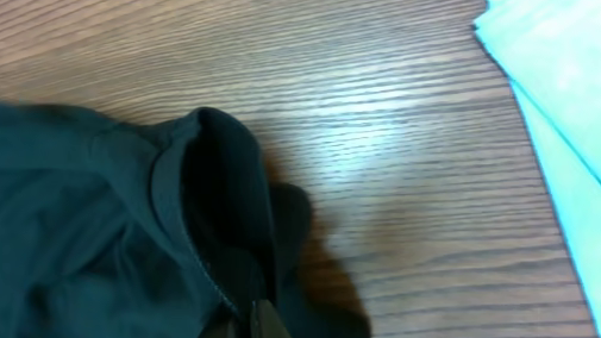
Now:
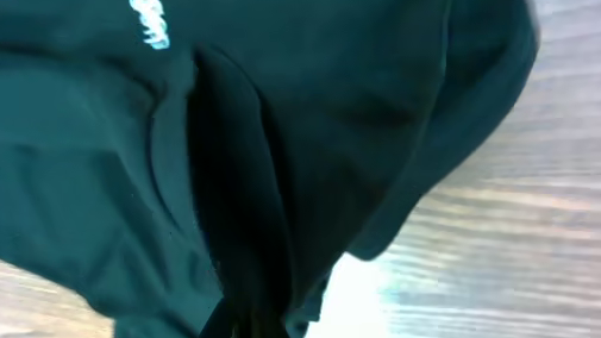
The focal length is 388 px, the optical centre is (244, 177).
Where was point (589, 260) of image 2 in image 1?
out of view
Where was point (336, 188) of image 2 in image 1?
out of view
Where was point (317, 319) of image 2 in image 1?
out of view
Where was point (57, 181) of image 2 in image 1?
out of view
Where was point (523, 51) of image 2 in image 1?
out of view
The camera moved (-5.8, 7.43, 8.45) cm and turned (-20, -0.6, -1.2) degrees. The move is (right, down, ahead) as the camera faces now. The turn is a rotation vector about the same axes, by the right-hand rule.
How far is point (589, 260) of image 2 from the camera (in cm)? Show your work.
Same point in image 1: out of view, so can't triangulate
Estimated depth ~ 20.0 cm
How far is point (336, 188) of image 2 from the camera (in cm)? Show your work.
Same point in image 1: out of view, so can't triangulate
Estimated depth ~ 21.8 cm
